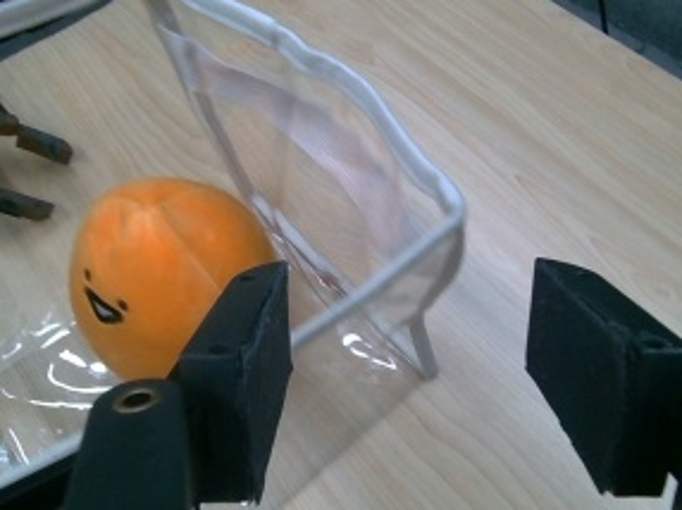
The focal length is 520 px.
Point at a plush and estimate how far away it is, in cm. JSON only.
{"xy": [172, 237], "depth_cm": 24.5}
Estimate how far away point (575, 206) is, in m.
0.40
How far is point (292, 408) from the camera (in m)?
0.34
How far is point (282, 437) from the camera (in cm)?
33.1
